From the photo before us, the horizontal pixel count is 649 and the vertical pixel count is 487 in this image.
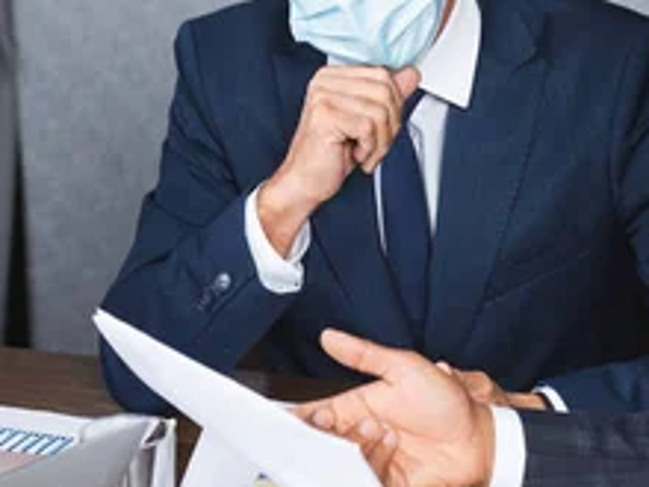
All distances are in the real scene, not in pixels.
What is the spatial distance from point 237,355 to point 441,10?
1.29 ft

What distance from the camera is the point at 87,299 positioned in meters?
3.83

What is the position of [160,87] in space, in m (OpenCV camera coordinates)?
(-0.27, -0.26, 3.72)

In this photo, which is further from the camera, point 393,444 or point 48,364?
point 48,364

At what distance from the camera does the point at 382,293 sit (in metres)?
2.20

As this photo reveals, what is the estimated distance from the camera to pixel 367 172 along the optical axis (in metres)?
2.18

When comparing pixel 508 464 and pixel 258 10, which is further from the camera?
pixel 258 10

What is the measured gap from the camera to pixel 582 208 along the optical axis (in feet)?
7.26

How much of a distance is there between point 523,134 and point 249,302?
0.33 m

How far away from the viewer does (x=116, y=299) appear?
2177mm

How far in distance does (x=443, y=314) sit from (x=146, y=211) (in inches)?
12.6

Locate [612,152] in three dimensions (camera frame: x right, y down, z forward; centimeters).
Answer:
(28, -9, 221)

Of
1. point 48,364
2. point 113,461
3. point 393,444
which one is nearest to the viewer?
point 113,461

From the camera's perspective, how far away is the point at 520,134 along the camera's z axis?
7.23 feet

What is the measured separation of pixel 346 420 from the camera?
1.78 metres

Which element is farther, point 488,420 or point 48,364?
point 48,364

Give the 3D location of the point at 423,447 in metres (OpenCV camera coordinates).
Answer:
(0.08, 0.16, 1.76)

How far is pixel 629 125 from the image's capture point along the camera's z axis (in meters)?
2.21

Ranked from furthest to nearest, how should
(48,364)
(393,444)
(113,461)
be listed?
(48,364)
(393,444)
(113,461)

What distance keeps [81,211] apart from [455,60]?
1678 millimetres

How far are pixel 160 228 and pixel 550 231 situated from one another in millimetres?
381

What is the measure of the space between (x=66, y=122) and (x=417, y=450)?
212 centimetres

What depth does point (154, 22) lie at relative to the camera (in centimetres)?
368
